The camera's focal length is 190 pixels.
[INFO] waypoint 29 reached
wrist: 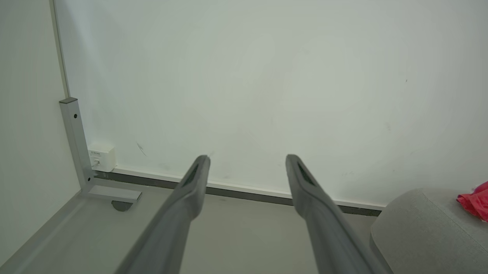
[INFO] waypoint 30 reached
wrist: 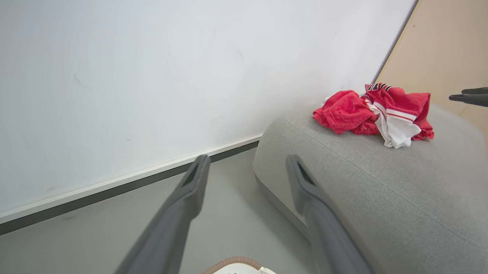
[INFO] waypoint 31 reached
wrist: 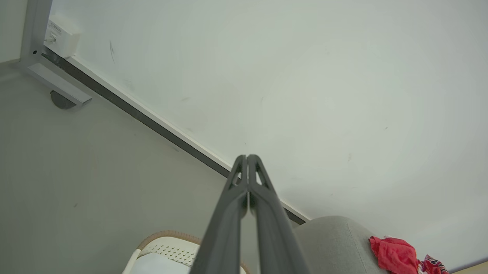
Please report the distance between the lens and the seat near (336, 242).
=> roughly 0.548 metres
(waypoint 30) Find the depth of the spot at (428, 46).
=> roughly 1.148 metres
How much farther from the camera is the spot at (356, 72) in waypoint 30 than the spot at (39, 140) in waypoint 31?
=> 0.767 metres
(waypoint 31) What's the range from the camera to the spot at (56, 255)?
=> roughly 0.339 metres
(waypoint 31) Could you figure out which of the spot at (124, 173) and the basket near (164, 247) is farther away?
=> the spot at (124, 173)
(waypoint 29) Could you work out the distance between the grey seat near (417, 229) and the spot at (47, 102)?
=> roughly 0.996 metres
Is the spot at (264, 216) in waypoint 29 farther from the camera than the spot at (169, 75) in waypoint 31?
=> yes
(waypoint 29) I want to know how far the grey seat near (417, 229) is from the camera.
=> roughly 0.468 metres
